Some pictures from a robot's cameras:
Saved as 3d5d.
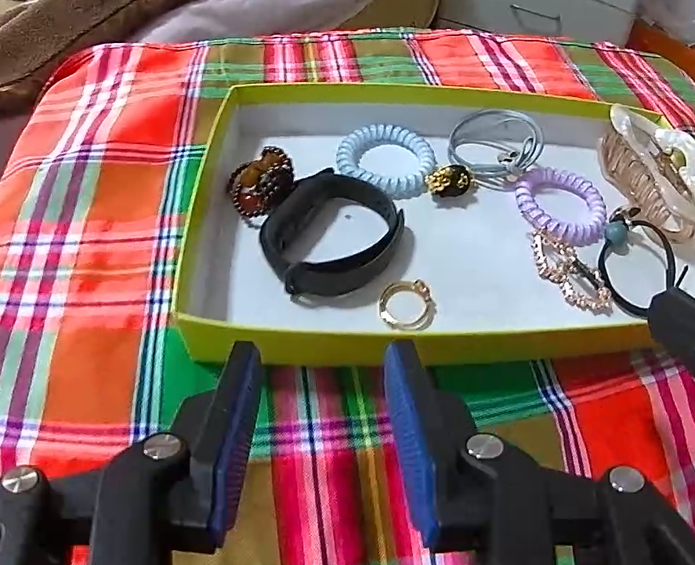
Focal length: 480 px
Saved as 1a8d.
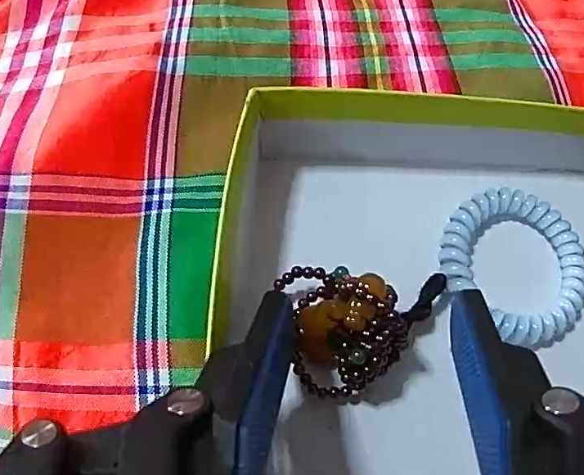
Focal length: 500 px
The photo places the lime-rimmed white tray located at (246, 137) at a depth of 5.7 inches.
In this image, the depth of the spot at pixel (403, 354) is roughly 5.6 inches.
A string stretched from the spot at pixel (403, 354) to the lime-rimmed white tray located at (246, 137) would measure 3.1 inches.
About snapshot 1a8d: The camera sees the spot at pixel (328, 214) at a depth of 6.4 inches.
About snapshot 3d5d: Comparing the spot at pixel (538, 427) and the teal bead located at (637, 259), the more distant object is the teal bead located at (637, 259).
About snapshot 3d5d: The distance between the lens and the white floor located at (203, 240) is 7.8 inches.
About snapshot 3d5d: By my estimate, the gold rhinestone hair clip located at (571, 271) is 8.5 inches from the camera.
